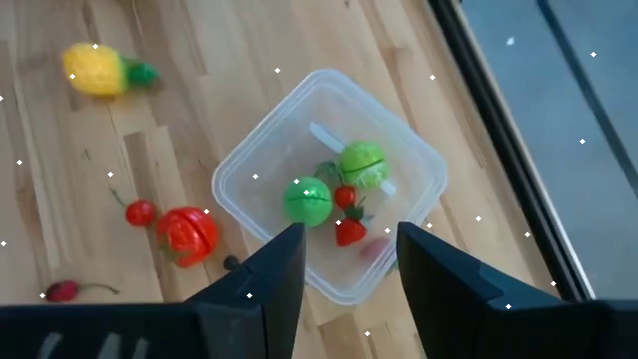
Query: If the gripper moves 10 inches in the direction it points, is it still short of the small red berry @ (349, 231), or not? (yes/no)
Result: No.
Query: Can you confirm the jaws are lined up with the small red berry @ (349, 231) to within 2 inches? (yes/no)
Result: No.
